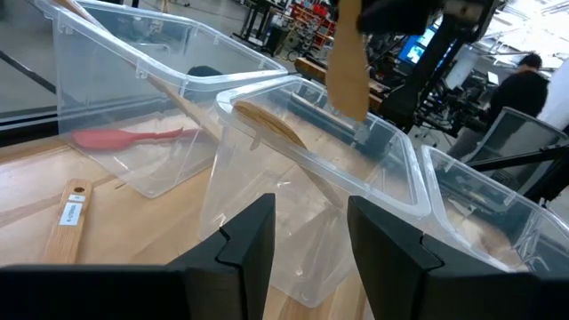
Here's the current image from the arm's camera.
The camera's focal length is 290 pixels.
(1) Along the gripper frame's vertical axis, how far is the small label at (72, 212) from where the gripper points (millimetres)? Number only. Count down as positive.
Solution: 78
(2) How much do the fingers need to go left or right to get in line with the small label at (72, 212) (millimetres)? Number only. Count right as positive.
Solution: -208
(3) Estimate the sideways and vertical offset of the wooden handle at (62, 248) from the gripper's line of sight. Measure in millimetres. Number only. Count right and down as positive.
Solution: [-194, 91]
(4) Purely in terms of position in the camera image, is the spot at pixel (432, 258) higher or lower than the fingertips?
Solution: lower
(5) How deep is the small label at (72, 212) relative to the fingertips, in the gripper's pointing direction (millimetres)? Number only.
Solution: 134
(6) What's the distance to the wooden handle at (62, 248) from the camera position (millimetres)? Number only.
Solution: 234
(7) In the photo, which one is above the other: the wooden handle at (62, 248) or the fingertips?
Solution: the fingertips
